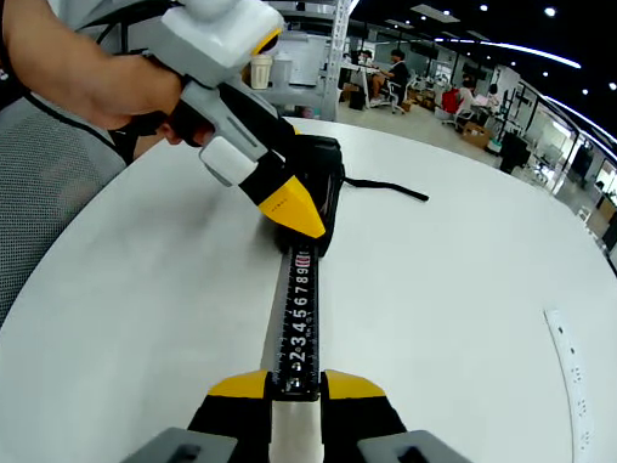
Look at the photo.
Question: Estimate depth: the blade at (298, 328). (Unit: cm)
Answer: The camera is 13.5 centimeters from the blade at (298, 328).

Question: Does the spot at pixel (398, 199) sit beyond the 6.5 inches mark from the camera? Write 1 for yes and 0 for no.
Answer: 1

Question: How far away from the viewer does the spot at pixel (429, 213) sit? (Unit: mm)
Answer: It's about 297 millimeters away.

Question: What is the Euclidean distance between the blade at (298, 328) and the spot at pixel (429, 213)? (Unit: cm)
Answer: I get 23.9 centimeters.

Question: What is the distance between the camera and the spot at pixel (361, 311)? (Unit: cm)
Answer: 18.1 centimeters from the camera.

